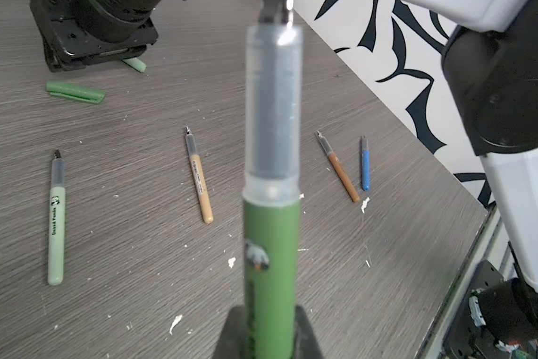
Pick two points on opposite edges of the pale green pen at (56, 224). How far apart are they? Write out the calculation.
Actual span ≈ 12.2 cm
Endpoints: (55, 285), (59, 150)
Span in pixels = √((59 - 55)² + (285 - 150)²) = 135 px
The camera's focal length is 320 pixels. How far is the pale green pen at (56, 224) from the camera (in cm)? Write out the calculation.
Distance from the camera = focal length × actual span / span in pixels = 320 × 12.2 / 135 = 28.9 cm
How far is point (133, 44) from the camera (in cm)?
32.3
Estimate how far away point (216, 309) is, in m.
0.293
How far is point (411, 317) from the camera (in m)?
0.383
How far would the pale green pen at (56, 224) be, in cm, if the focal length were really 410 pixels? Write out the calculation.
Distance from the camera = focal length × actual span / span in pixels = 410 × 12.2 / 135 = 37.1 cm
